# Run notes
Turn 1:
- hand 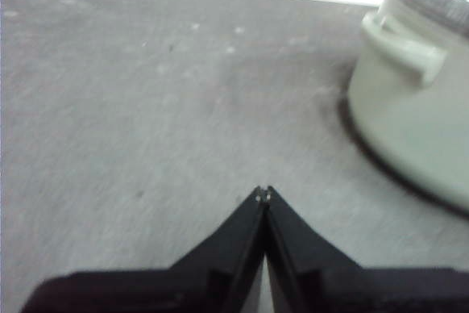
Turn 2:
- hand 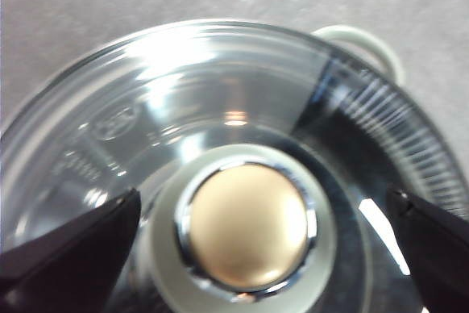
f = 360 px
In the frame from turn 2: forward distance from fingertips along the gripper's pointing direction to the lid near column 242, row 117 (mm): 130
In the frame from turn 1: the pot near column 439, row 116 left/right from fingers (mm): 126 to the right
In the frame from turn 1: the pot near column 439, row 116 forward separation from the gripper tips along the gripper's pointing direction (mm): 134
